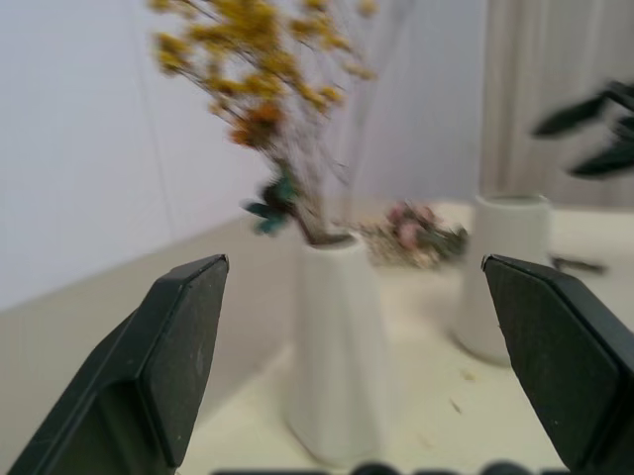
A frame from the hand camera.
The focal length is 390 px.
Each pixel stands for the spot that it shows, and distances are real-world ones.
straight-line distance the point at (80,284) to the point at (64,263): 4 centimeters
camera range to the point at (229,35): 19 centimeters
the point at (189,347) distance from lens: 8 centimeters
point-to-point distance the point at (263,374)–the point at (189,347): 29 centimeters
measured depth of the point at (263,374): 35 centimeters
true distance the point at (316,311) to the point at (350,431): 8 centimeters
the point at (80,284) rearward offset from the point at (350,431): 32 centimeters
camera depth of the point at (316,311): 23 centimeters
